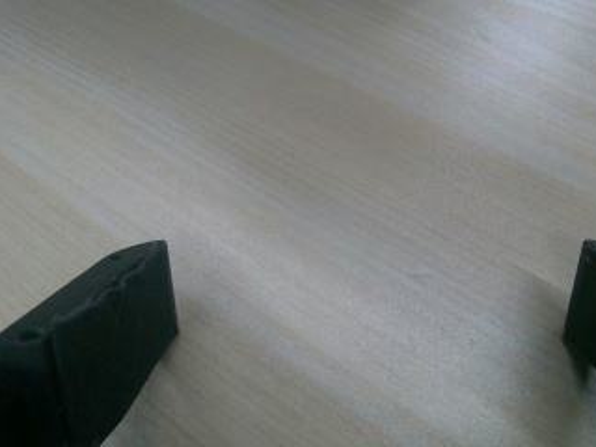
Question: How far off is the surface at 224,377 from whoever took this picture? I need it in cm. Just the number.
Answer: 9.5

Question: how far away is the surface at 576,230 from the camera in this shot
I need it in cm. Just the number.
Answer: 10.5

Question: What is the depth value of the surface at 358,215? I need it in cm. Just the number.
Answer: 11.1

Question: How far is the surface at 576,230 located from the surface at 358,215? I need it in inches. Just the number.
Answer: 2.4

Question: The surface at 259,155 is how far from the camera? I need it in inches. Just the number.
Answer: 4.8

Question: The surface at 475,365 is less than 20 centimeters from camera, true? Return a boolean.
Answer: true

